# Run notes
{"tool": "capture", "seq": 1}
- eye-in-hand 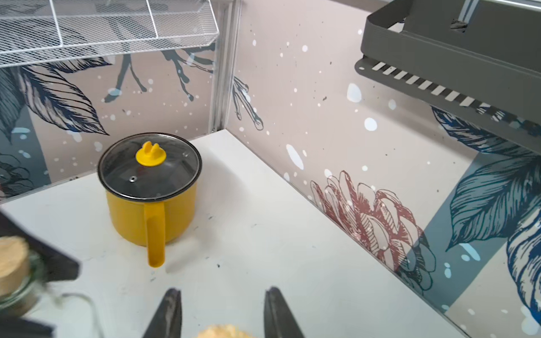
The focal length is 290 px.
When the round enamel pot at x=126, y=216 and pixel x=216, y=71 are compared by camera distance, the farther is pixel x=216, y=71.
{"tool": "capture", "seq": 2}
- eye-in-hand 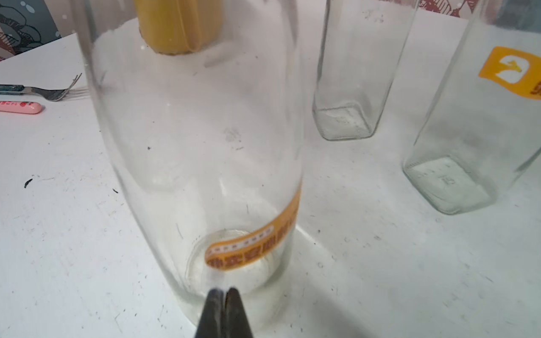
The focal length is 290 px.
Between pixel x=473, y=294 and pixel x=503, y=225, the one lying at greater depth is pixel x=503, y=225.
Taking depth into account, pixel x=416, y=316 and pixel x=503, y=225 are 103 millimetres apart.
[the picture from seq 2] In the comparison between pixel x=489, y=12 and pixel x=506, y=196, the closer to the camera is pixel x=489, y=12.
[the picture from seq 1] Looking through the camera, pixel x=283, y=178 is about 752 millimetres away.
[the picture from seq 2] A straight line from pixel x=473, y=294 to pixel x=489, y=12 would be 159 millimetres long.
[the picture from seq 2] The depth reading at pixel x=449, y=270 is 223 millimetres.
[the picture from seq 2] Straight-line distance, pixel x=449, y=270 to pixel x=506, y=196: 88 millimetres.
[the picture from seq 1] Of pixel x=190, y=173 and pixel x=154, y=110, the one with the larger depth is pixel x=154, y=110.
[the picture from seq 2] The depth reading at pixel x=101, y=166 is 266 millimetres.
